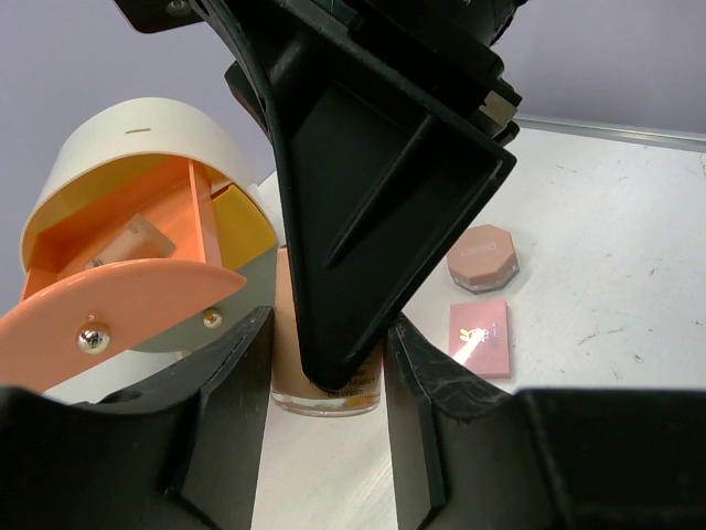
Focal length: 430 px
Hey, which is nearer the camera, pixel (84, 394) or pixel (498, 107)?

pixel (498, 107)

What depth does the camera see pixel (334, 289) at (cm)? Digits only.

12.5

Which would the camera see as farther away: pixel (110, 109) or pixel (501, 266)?

pixel (110, 109)

